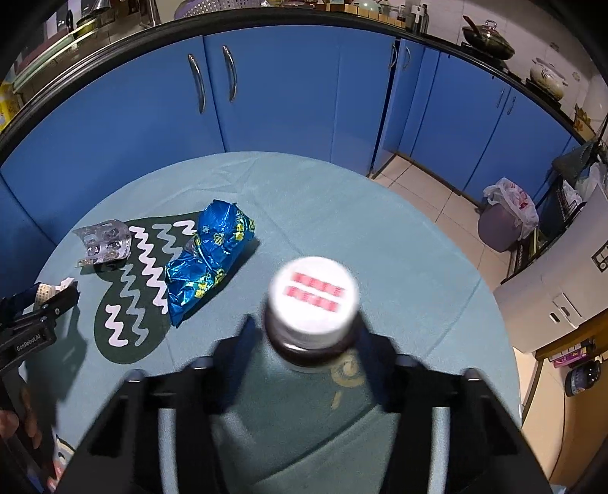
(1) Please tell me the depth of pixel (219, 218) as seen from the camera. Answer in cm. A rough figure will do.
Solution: 15 cm.
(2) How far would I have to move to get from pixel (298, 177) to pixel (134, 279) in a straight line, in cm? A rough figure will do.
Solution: 18 cm.
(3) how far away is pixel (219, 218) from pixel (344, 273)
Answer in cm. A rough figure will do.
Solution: 11 cm.
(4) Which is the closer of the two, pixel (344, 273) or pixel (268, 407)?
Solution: Pixel (344, 273).
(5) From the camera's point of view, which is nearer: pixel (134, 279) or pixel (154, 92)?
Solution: Pixel (134, 279).
